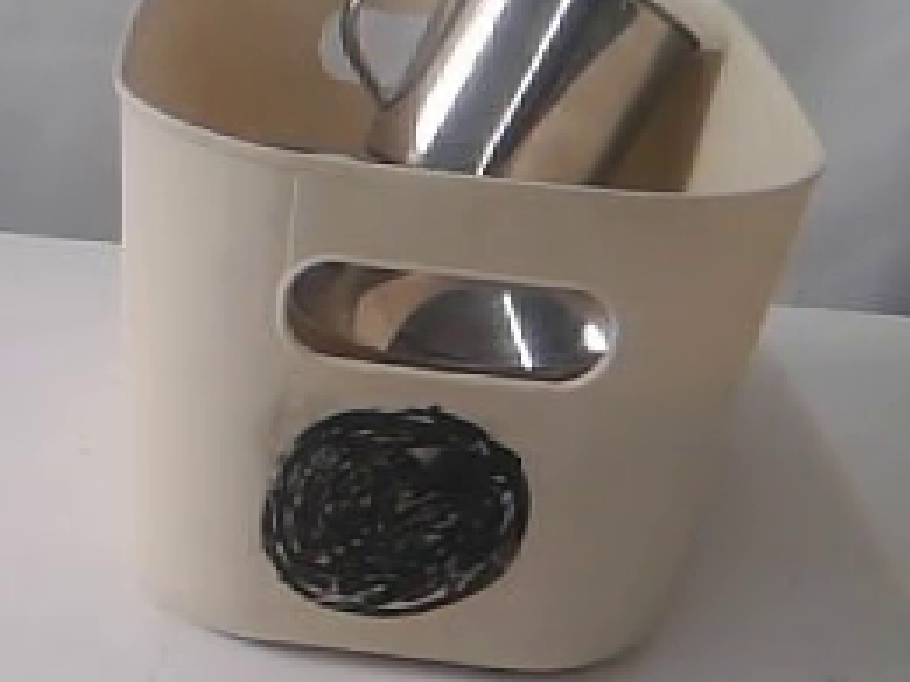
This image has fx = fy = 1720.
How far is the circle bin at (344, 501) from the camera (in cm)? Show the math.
True span ~ 15.5 cm
Edge pixels: (125, 264), (754, 338)
Span in the image = sqrt((754 - 125)**2 + (338 - 264)**2) = 633 px
Distance from the camera = focal length * true span / span in the image = 1720 * 15.5 / 633 = 42.1 cm
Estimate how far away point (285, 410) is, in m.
0.425
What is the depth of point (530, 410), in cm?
41.9
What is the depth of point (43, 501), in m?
0.533
